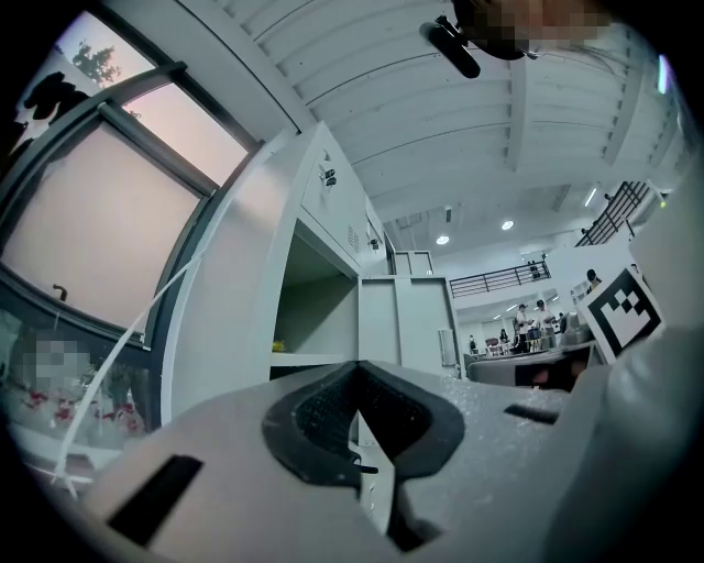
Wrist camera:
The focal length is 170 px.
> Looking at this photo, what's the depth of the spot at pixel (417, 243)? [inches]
It's roughly 229.3 inches from the lens.
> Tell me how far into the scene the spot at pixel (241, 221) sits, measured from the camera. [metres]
I'd say 0.334 metres.
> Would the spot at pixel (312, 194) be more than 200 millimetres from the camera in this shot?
yes
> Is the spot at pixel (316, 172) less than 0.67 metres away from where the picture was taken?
yes
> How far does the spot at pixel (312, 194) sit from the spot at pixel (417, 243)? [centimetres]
It's about 613.4 centimetres.
